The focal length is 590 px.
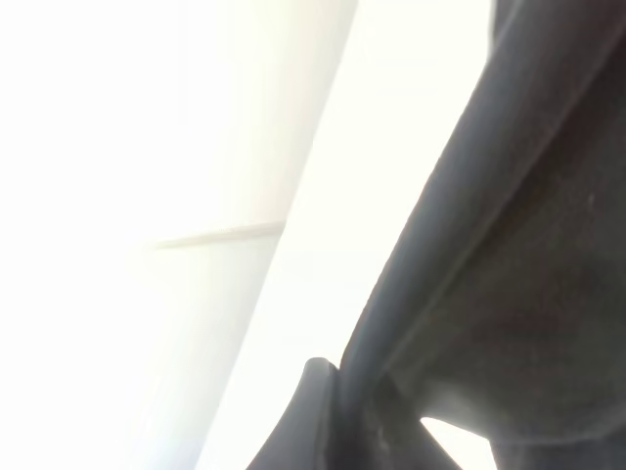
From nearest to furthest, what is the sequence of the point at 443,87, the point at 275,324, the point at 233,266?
the point at 443,87 → the point at 275,324 → the point at 233,266

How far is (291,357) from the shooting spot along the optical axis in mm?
424

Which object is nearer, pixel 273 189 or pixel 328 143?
pixel 328 143

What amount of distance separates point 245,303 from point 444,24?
402 mm

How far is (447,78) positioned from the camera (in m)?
0.314

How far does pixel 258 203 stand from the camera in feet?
1.907

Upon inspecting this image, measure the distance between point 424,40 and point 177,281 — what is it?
351 millimetres

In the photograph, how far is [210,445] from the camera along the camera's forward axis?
0.519 m

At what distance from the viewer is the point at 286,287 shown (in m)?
0.426

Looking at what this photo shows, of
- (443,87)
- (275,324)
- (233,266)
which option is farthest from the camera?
(233,266)

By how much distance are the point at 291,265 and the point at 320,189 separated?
6.2 centimetres

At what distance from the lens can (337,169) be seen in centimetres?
37.9

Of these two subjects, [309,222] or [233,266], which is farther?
[233,266]

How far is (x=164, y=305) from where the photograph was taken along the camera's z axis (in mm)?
586

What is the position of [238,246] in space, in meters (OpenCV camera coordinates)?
(-0.080, 0.008, 0.593)

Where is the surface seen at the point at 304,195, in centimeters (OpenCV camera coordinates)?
(-0.9, -3.0, 40.5)

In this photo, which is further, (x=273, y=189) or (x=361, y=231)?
(x=273, y=189)

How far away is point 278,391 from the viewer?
0.437 meters

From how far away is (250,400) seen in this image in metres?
0.464

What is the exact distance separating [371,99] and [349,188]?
2.19 inches

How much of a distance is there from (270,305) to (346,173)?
126 mm

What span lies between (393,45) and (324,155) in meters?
0.083

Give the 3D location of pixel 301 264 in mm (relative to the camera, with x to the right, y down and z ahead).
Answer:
(-12, 18, 411)
